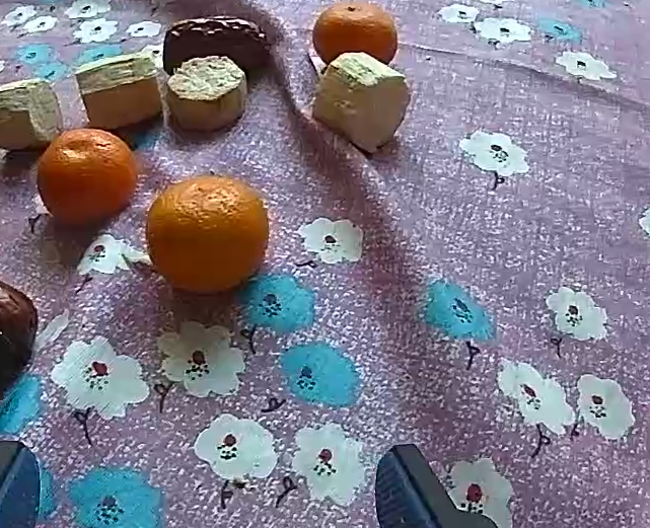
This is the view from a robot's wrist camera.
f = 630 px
Operator: Nearer to camera: the surface at (88,51), or the surface at (285,201)?
A. the surface at (88,51)
B. the surface at (285,201)
Robot: B.
Operator: Nearer to camera: the surface at (273,233), or the surface at (535,443)?
A. the surface at (273,233)
B. the surface at (535,443)
Robot: B.
Operator: Nearer to camera: the surface at (568,296), or the surface at (633,494)?
A. the surface at (568,296)
B. the surface at (633,494)
Robot: B.
Operator: Compute the depth of the surface at (568,62) in camera coordinates.
A. 493 millimetres
B. 260 millimetres
Robot: B.
